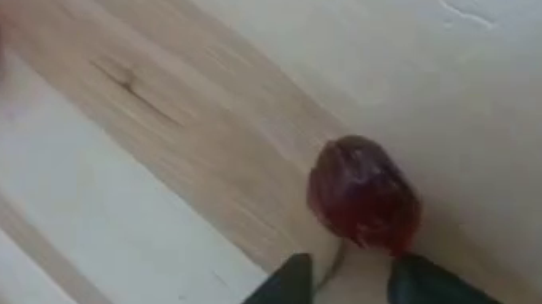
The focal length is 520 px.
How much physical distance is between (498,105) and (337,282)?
0.166 ft

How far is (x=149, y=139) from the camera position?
12.8 centimetres

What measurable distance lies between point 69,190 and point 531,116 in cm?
11.2

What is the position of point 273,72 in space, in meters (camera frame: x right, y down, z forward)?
(0.001, -0.017, 0.115)

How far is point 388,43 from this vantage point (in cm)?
10.6

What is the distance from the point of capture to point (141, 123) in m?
0.128

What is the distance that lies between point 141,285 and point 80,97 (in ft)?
0.163

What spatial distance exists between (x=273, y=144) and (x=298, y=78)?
0.015 metres

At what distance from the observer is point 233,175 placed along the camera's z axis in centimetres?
12.0

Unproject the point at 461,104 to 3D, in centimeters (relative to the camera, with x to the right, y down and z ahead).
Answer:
(3.8, -1.0, 10.1)

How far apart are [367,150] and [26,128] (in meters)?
0.096

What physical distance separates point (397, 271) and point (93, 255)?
7.9 cm

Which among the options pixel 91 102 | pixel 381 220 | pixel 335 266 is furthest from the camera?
pixel 91 102

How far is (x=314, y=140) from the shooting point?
0.113 metres

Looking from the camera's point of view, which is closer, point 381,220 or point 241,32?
point 381,220

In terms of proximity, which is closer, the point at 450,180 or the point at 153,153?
the point at 450,180

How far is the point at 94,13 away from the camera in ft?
0.430

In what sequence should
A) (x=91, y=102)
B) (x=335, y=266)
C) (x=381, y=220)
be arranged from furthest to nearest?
(x=91, y=102) > (x=335, y=266) > (x=381, y=220)

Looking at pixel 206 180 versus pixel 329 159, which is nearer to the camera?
pixel 329 159

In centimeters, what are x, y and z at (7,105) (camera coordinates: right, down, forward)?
(-7.0, -1.2, 14.3)

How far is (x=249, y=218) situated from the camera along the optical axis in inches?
4.70

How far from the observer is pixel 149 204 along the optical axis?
0.129 meters

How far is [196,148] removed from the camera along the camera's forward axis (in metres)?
0.123
